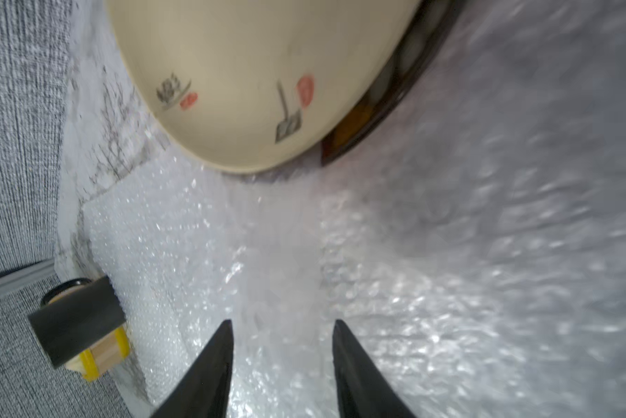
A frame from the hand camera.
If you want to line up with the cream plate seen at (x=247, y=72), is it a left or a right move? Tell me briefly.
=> The answer is left.
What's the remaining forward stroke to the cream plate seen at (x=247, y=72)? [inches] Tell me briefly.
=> 2.3 inches from the fingertips.
